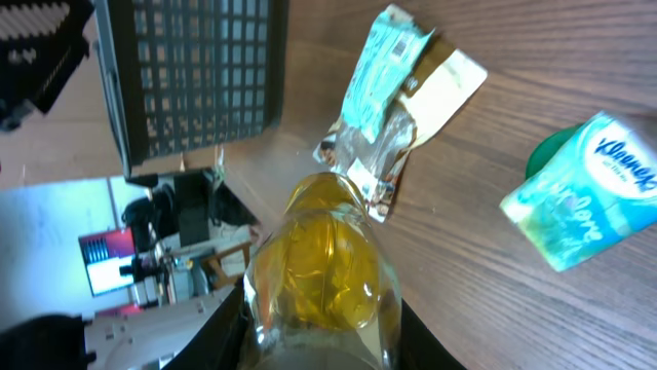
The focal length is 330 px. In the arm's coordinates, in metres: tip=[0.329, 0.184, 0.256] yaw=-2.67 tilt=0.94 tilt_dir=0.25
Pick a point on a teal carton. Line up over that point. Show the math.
Teal carton: pixel (582, 205)
Going straight down, the gripper lands at: (549, 206)
Error right in the image ≈ 0.015 m
Error up in the image ≈ 0.005 m
Image right, in the arm's axes = (cos(yaw), sin(yaw)) = (cos(-2.67), sin(-2.67)) = (-0.891, -0.454)
Image up, in the arm's axes = (-sin(yaw), cos(yaw)) = (0.454, -0.891)
Move = error right * image right + error up * image up = 0.015 * (-0.891, -0.454) + 0.005 * (0.454, -0.891) = (-0.011, -0.011) m
Goal = tip + move = (0.329, 0.184) + (-0.011, -0.011) = (0.318, 0.173) m
Distance to move = sqrt((-0.011)^2 + (-0.011)^2) = 0.016 m
Lined up before the move (within 0.02 m)? 0.016 < 0.02, so yes
